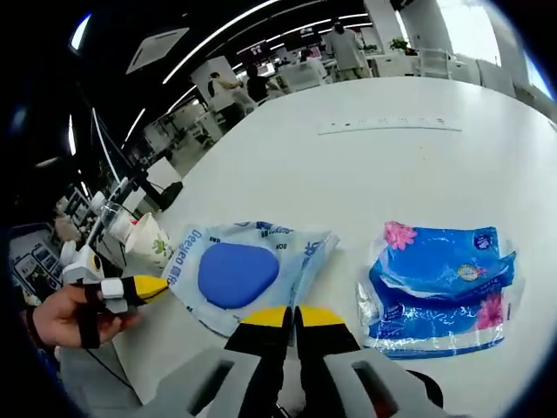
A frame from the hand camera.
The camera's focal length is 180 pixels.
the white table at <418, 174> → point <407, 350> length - 19.1 cm
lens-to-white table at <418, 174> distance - 18.0 cm
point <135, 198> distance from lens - 137.9 cm
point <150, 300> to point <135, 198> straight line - 185.3 cm
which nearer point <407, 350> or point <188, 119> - point <407, 350>
